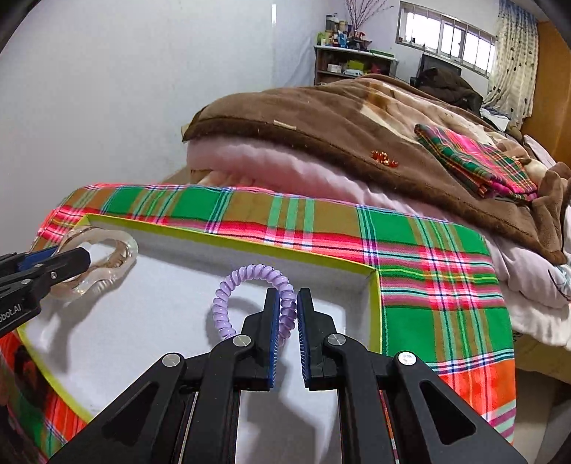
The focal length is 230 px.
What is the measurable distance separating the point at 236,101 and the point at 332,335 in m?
0.448

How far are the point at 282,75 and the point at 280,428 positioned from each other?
1840 mm

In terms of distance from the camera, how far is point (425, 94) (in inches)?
43.27

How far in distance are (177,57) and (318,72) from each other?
1505mm

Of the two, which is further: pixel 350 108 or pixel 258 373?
pixel 350 108

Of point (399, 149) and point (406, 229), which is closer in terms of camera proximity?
point (406, 229)

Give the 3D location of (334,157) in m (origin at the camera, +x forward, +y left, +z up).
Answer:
(0.325, -0.073, 0.112)

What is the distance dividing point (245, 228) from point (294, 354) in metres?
0.115

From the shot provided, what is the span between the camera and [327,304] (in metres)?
0.151

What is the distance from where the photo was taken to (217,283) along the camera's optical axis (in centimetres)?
16.2

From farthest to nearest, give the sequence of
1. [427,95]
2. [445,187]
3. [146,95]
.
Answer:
[427,95] > [146,95] > [445,187]

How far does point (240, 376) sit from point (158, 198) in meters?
0.230

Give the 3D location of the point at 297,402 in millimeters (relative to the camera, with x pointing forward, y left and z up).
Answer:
(106, -7, -99)

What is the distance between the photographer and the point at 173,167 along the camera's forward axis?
101.6 centimetres

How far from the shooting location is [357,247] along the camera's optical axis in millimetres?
187

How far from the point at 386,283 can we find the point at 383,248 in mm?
36

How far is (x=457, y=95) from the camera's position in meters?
1.271

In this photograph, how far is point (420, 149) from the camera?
0.431 metres

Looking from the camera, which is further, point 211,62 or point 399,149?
point 211,62

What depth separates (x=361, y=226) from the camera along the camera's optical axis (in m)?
0.204

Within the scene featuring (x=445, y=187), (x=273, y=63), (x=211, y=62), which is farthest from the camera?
(x=273, y=63)

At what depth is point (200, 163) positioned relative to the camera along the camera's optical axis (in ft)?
1.334

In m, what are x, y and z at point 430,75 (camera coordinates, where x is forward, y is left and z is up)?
(1.349, -1.273, 1.386)
